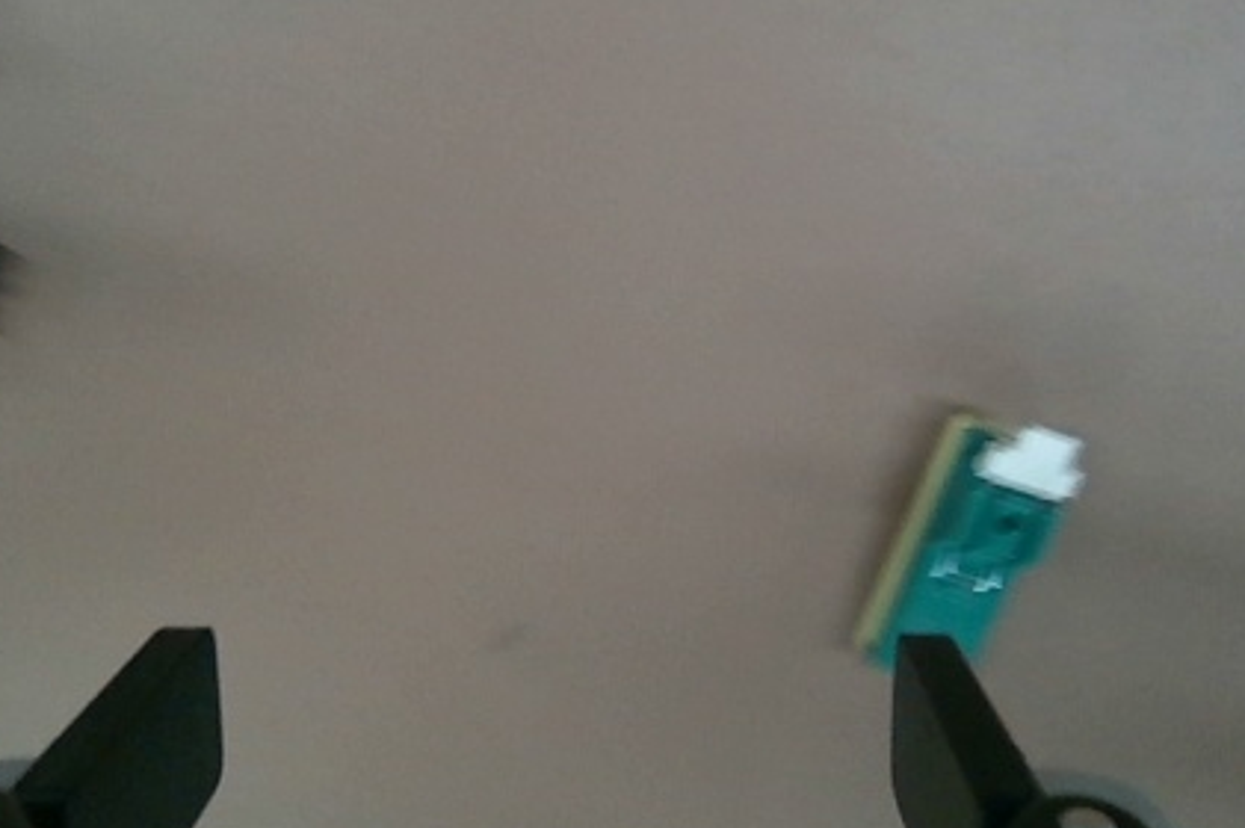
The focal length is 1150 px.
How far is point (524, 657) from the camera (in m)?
0.542
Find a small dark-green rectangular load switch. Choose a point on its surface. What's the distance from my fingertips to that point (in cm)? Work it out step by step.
Where the fingertips would meet: pixel (555, 697), depth ≈ 16.4 cm
Small dark-green rectangular load switch: pixel (971, 542), depth ≈ 50.1 cm
Forward = object depth - fingertip depth = 50.1 - 16.4 = 33.7 cm
Right of the fingertips ≈ 16.1 cm
Down from the fingertips ≈ 6.0 cm
Total distance = sqrt(forward^2 + right^2 + down^2) = sqrt(33.7^2 + 16.1^2 + 6.0^2) = 37.8 cm
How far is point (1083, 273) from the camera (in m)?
0.520
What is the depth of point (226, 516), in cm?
52.3
